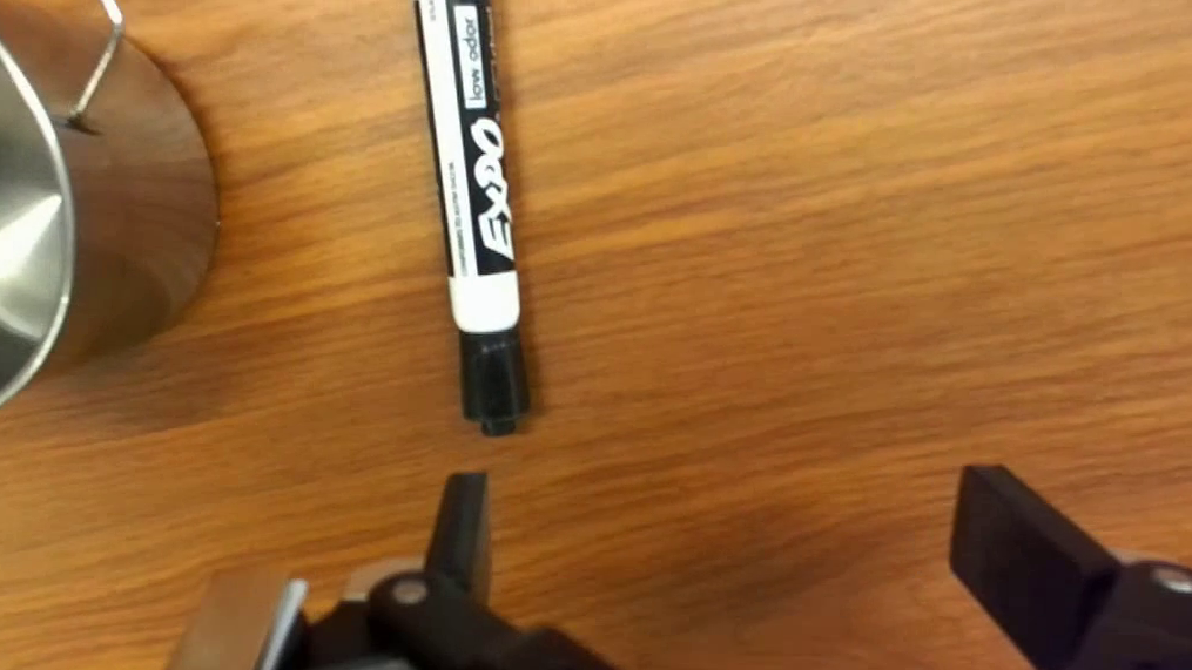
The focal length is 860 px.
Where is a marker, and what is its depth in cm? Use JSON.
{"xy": [453, 17], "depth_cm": 20.6}
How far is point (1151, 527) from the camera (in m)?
0.232
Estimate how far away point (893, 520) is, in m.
0.239
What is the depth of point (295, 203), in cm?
23.4
